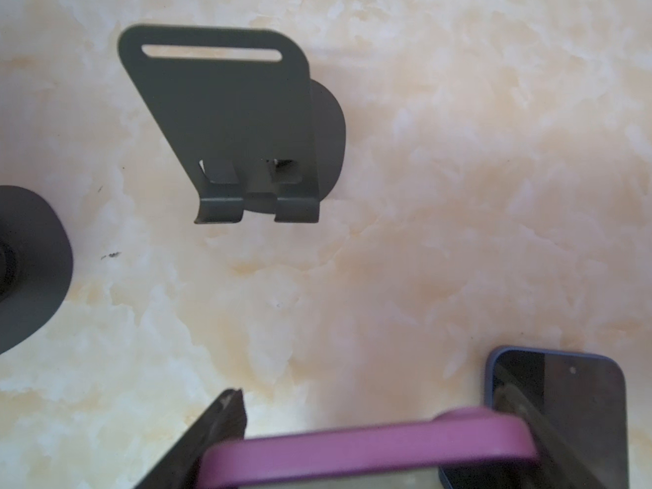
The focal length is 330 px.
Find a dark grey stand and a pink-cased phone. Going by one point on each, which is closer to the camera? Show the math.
Dark grey stand: at (250, 123), depth: about 12.2 cm
Pink-cased phone: at (474, 434), depth: about 6.5 cm
Depths: 6.5 < 12.2
Closer: pink-cased phone
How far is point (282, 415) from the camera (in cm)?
16.9
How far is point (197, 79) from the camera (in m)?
0.103
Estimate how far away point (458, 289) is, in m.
0.186
